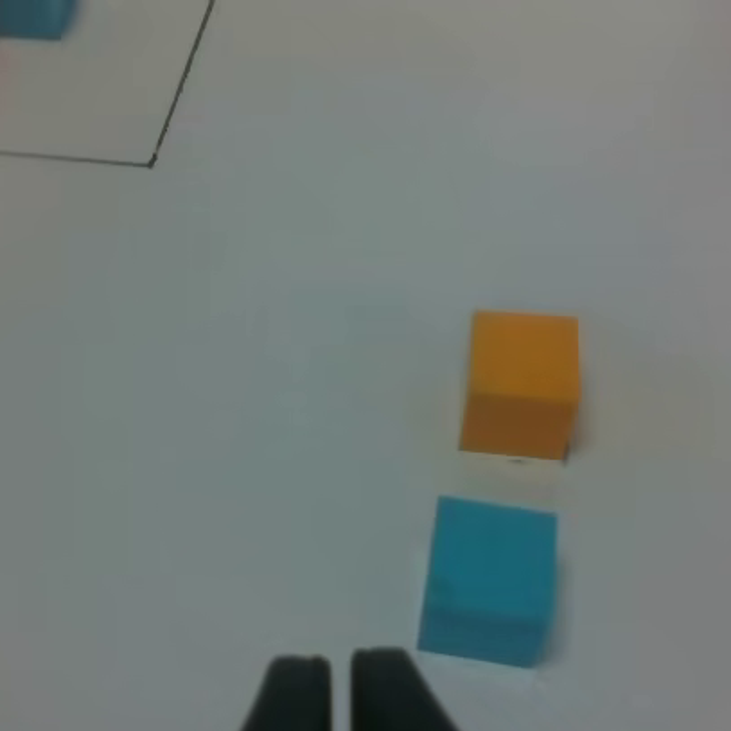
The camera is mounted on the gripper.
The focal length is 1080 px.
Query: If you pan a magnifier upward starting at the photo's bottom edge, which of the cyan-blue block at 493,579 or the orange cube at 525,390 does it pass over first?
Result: the cyan-blue block
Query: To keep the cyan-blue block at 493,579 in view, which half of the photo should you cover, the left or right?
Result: left
